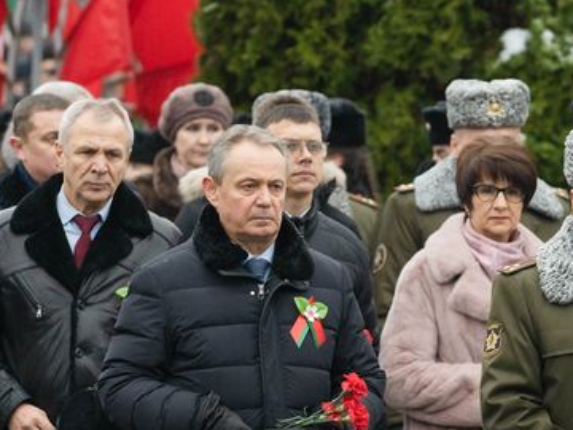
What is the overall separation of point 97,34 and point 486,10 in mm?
11657

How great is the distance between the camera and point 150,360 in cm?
1449

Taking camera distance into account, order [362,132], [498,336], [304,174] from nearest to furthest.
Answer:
[498,336] → [304,174] → [362,132]

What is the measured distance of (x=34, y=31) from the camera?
127 feet

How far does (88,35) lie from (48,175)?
17.3m

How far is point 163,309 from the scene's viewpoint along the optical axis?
14524 millimetres

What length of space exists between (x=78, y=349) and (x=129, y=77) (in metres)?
20.1

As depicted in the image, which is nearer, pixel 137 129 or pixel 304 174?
pixel 304 174

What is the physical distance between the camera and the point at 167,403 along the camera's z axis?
46.8 ft

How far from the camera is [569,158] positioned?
14406 mm

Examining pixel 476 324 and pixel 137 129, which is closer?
pixel 476 324

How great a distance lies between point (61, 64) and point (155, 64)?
1620mm

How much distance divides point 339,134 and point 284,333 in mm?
6635

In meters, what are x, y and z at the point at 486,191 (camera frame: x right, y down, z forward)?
(0.62, -0.07, 16.76)

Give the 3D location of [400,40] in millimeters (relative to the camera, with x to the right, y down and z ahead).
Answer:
(500, -765, 23738)

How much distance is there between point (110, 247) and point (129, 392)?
1819 mm

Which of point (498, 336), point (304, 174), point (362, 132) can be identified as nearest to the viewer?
point (498, 336)

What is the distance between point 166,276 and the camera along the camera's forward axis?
14607mm

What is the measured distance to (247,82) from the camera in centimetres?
2520

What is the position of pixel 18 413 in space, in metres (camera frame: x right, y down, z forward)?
(-0.78, 0.58, 15.74)

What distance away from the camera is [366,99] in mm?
24482

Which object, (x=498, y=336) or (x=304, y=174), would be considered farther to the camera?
(x=304, y=174)

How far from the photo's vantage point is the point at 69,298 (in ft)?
52.8
